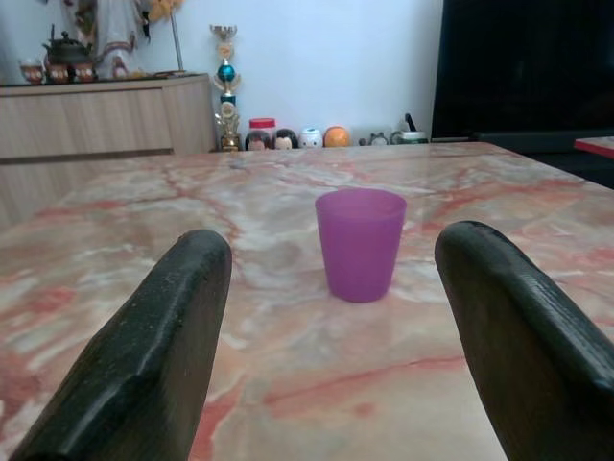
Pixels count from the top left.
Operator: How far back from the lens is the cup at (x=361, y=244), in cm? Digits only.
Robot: 29.4
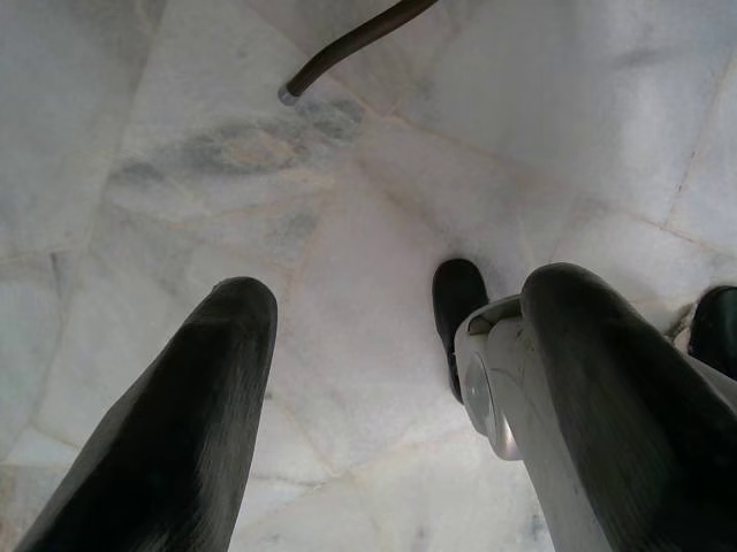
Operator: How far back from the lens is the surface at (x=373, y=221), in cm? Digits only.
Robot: 62.4
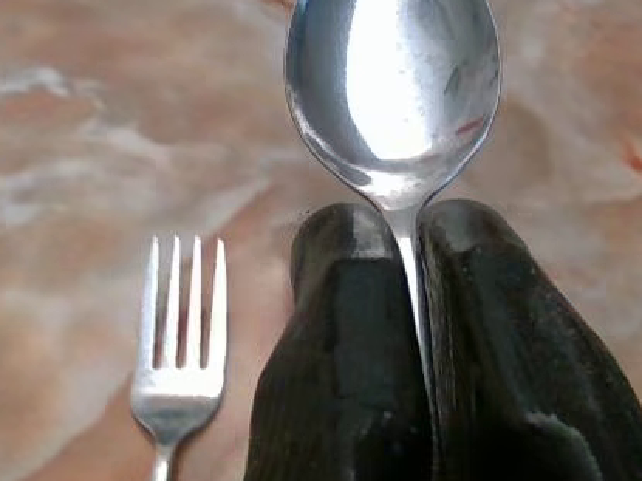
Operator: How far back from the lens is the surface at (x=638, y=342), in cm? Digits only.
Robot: 18.3
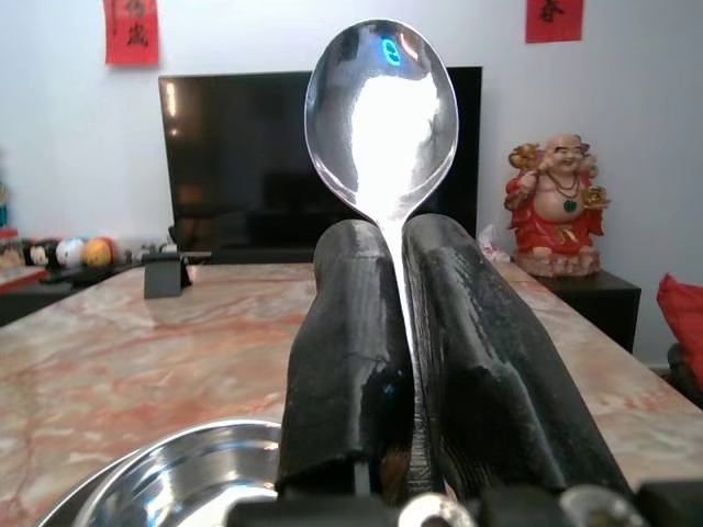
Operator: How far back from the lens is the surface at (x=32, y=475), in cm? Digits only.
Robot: 34.6
